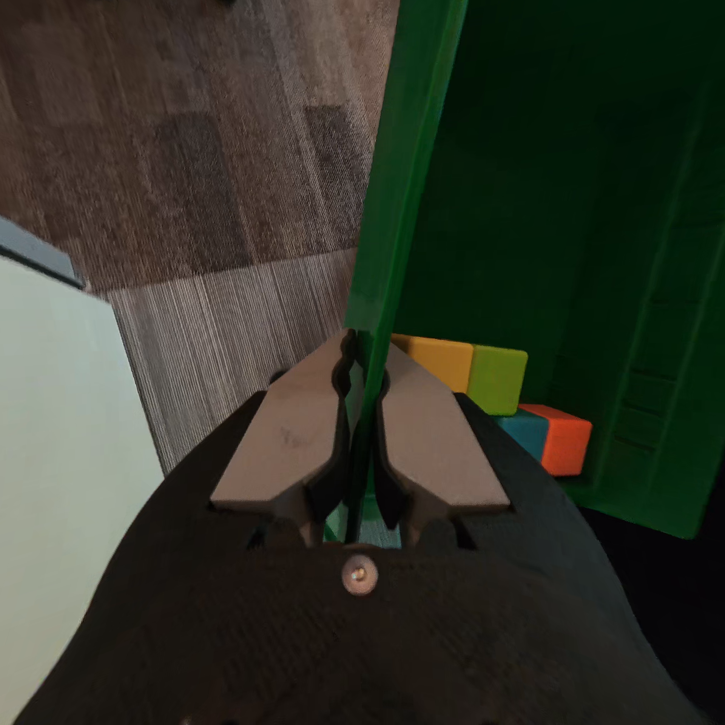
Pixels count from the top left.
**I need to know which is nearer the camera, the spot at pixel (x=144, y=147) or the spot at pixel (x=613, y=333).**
The spot at pixel (x=613, y=333).

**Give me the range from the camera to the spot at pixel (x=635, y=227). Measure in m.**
0.207 m.

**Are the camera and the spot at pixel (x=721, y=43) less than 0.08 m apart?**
No.

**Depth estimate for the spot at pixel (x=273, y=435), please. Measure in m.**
0.080 m.

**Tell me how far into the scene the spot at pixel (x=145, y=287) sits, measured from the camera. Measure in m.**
0.893 m.

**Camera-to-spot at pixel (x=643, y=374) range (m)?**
0.198 m.

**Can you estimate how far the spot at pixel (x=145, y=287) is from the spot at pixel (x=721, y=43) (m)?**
1.106 m.

